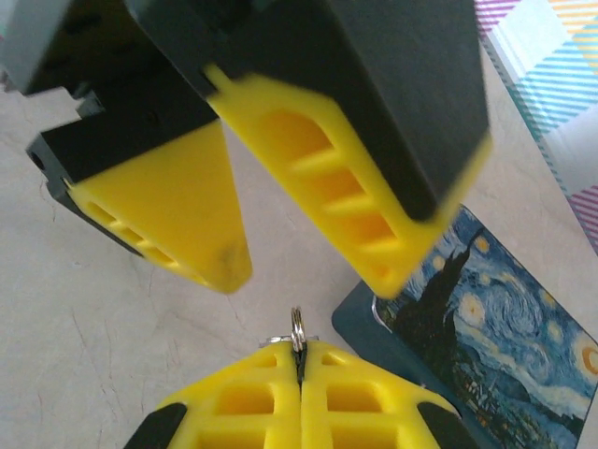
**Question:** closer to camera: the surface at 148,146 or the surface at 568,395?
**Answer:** The surface at 148,146

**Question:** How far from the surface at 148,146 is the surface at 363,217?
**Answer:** 83 mm

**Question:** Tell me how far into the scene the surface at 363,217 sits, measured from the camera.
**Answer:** 63 mm

